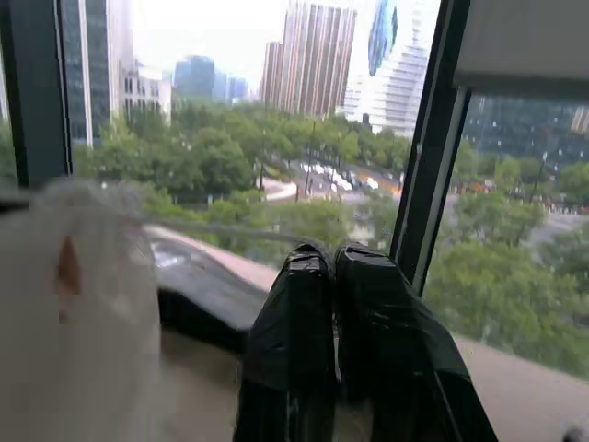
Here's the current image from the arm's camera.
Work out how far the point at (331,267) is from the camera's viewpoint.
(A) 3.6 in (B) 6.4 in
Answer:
A
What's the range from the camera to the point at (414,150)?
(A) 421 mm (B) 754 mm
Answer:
B
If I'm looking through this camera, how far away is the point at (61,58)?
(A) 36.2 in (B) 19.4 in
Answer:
A
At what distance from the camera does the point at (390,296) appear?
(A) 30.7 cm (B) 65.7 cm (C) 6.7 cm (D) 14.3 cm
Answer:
C
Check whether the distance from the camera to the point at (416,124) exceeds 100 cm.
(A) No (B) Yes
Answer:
A
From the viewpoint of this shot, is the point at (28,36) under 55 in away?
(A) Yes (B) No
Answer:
A
